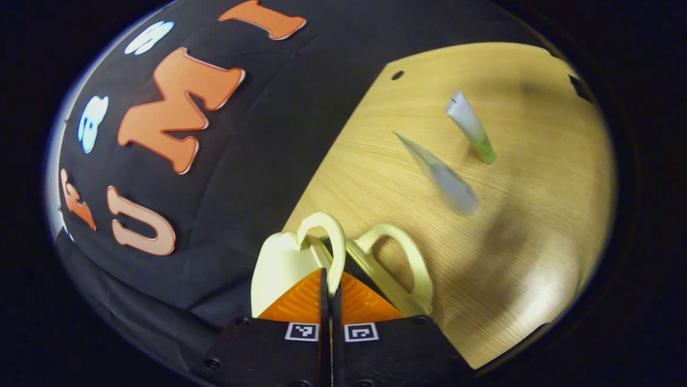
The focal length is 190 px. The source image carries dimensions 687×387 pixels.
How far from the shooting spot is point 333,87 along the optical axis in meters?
0.510

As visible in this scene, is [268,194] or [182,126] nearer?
[182,126]

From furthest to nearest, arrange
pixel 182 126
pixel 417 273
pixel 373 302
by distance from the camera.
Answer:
1. pixel 182 126
2. pixel 417 273
3. pixel 373 302

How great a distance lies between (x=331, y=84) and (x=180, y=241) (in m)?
0.779

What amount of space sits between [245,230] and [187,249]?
0.810ft

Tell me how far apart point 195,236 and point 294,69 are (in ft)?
2.251

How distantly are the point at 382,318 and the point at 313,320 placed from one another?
1.31 inches

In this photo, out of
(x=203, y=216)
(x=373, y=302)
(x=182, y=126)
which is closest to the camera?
(x=373, y=302)

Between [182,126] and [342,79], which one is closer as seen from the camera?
[182,126]

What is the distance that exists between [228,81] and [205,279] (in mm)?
790

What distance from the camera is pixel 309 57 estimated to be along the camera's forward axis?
42.0cm

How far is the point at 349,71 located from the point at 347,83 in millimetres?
51

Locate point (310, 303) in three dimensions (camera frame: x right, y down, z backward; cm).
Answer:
(-1.6, 6.7, -8.5)

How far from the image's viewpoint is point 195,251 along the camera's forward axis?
486 mm

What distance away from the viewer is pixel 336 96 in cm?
53.3

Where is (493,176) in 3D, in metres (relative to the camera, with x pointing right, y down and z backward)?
(0.188, -0.023, -0.182)

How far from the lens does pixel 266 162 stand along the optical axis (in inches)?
21.00

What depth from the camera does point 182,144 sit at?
1.196 feet

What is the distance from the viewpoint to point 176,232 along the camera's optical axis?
436 millimetres

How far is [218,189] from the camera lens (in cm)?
48.1

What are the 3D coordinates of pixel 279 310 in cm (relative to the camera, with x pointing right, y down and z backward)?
(-3.0, 6.7, -7.4)

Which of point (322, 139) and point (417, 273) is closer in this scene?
point (417, 273)

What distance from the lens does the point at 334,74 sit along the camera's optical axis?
1.592ft
